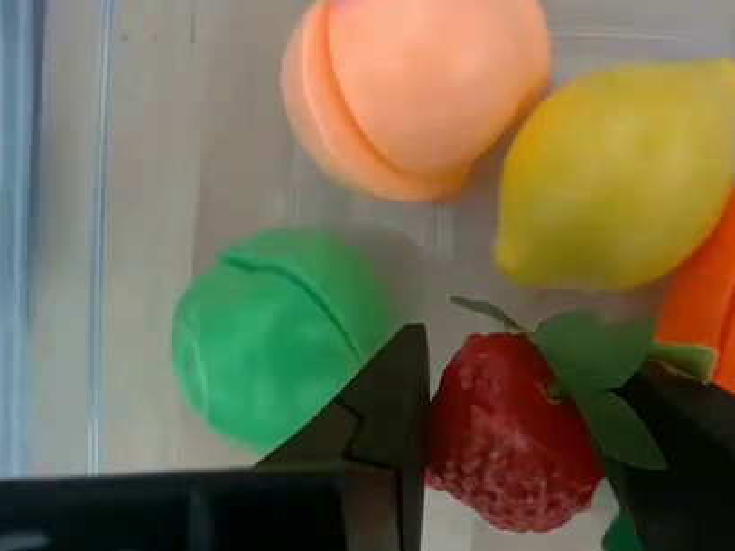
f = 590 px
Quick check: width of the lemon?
4.1cm.

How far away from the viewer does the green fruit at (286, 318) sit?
11.3cm.

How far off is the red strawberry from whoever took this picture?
8.2cm.

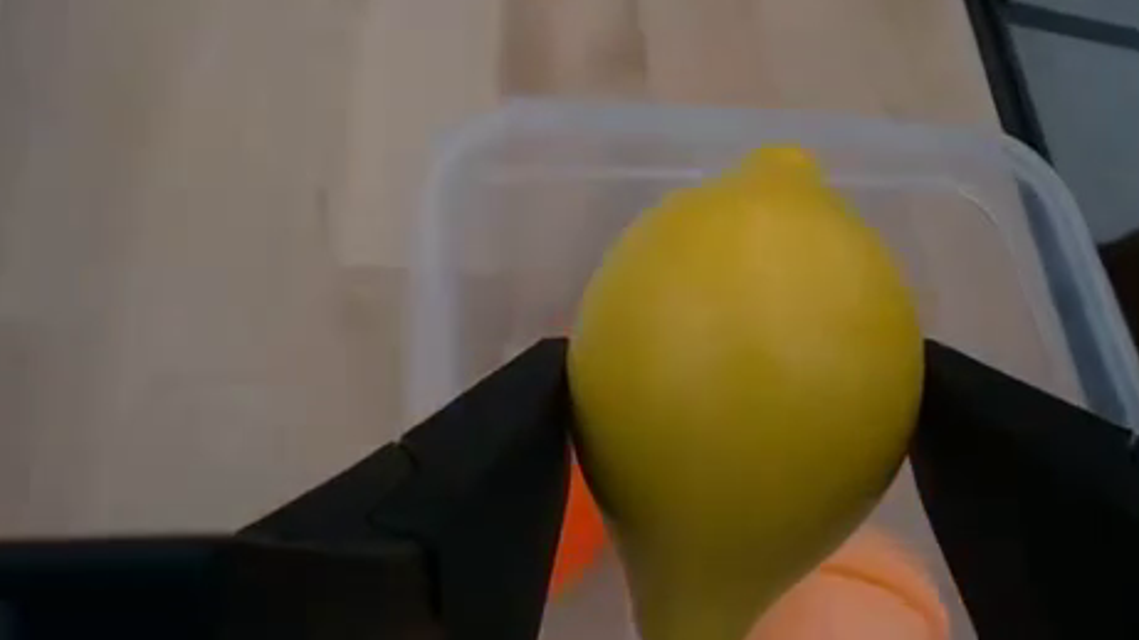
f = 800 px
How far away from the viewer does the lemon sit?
8.6cm.

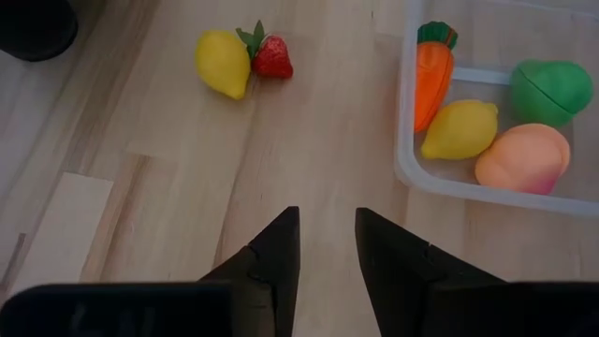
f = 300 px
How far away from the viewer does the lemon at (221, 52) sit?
23.2cm.

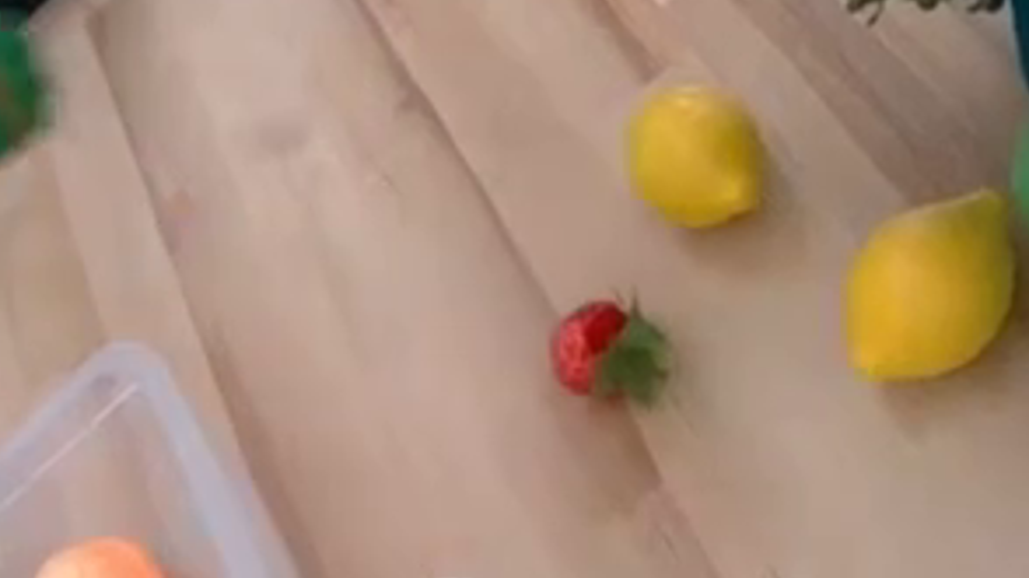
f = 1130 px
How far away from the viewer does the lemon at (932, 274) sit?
30.2cm.

